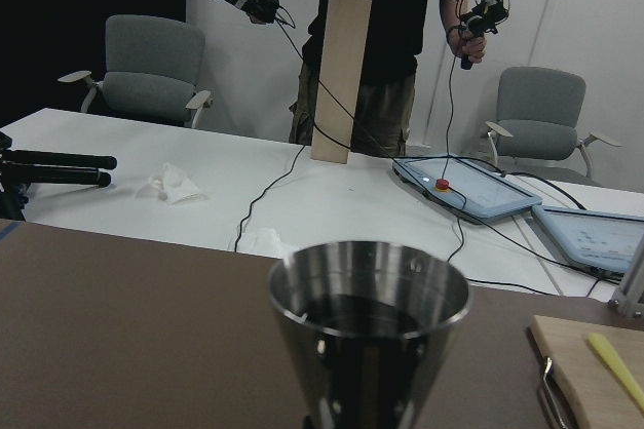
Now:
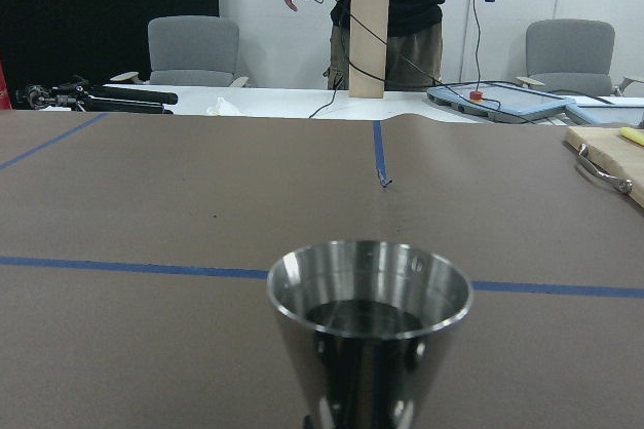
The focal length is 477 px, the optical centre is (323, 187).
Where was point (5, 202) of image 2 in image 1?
out of view
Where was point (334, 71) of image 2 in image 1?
[300, 109]
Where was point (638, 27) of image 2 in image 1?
[608, 82]
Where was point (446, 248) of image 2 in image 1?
out of view
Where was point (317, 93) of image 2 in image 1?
[278, 149]
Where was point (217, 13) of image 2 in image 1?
[183, 16]
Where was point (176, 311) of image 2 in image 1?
out of view
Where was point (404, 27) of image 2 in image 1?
[376, 76]
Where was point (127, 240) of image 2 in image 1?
out of view
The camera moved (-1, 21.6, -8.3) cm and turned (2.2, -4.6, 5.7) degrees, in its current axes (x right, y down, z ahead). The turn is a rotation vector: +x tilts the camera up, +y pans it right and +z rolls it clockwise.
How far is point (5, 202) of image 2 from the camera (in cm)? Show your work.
Same point in image 1: out of view, so can't triangulate
Estimated depth ~ 43.0 cm
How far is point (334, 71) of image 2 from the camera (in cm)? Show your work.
Same point in image 1: (300, 109)
Lens distortion: small
Corrected for the turn = (300, 109) rotated by (-2.2, 4.6, -5.7) degrees = (332, 129)
Shift in y = 129 - 71 = 58 px
Pixels from centre = 129 - 187 = -58 px
Depth = (focal length * move down - pixels from centre * move ahead) / shift = (477 * 21.6 - (-58) * (-8.3)) / 58 = (10303.2 - 481.4) / 58 = 9821.8 / 58 = 169.3 cm
